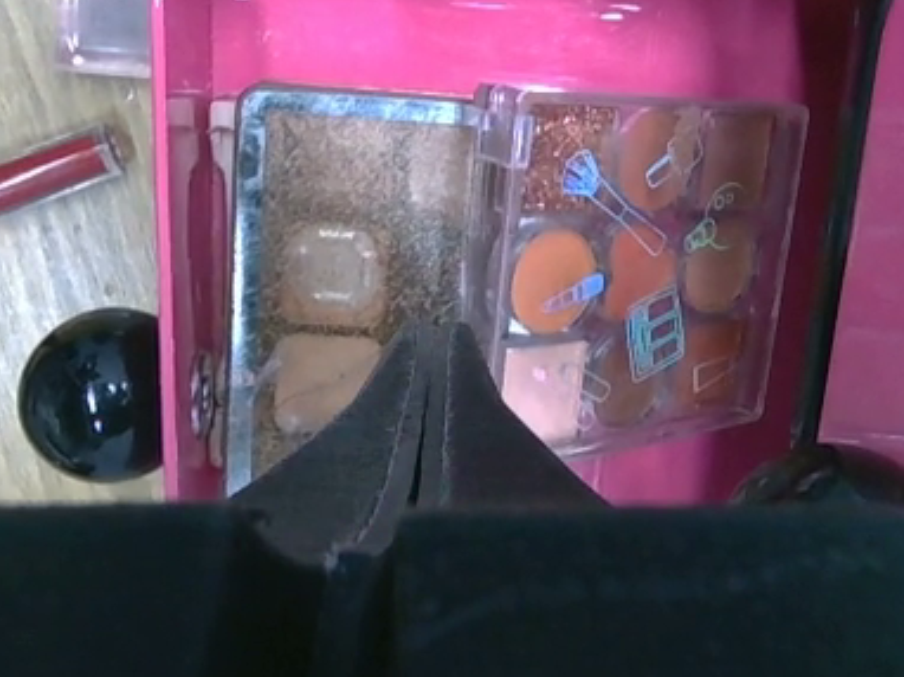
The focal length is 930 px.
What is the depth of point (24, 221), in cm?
22.9
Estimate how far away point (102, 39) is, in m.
0.222
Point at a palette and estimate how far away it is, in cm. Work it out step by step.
Position in the image: (628, 226)
Edges: (618, 445), (642, 100)
Apparent span = sqrt((642 - 618)**2 + (445 - 100)**2) = 346 px
Actual span ~ 6.4 cm
Distance from the camera = focal length * actual span / apparent span = 930 * 6.4 / 346 = 17.2 cm
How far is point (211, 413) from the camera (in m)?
0.157
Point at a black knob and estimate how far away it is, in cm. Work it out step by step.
Position in the image: (86, 398)
Edges: (89, 313), (89, 479)
Apparent span = 479 - 313 = 166 px
Actual span ~ 2.8 cm
Distance from the camera = focal length * actual span / apparent span = 930 * 2.8 / 166 = 15.7 cm
